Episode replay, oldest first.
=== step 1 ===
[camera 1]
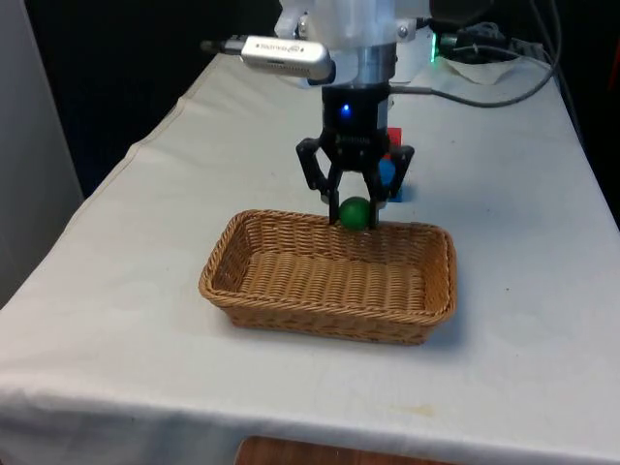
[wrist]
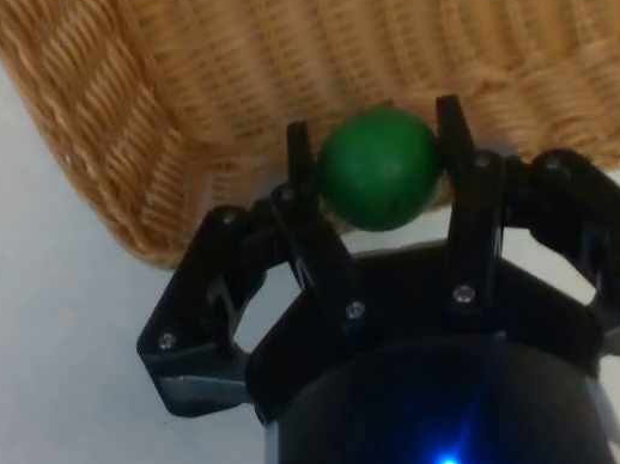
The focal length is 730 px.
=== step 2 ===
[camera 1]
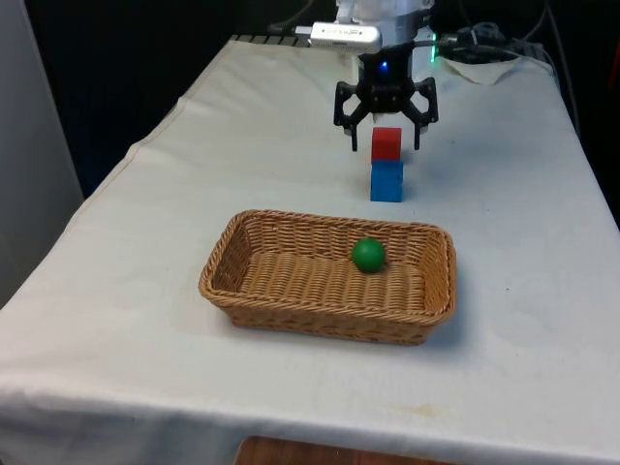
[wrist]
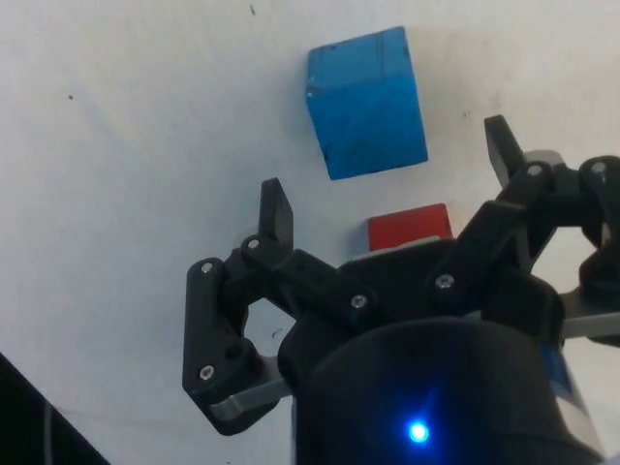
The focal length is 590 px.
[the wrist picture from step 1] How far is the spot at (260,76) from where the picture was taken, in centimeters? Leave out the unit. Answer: 32.4
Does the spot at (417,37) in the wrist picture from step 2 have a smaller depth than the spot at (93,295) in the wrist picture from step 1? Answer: Yes.
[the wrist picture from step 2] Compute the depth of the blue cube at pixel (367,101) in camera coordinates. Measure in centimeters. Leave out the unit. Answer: 26.1
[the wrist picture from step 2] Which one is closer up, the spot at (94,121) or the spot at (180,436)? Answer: spot at (94,121)
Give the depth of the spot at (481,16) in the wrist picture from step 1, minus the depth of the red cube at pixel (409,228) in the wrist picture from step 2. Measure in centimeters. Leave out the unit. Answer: -4.7
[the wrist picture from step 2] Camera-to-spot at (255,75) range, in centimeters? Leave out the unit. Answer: 31.0
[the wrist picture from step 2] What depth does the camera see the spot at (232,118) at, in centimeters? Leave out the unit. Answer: 32.8
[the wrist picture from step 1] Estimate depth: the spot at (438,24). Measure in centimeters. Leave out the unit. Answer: 31.2
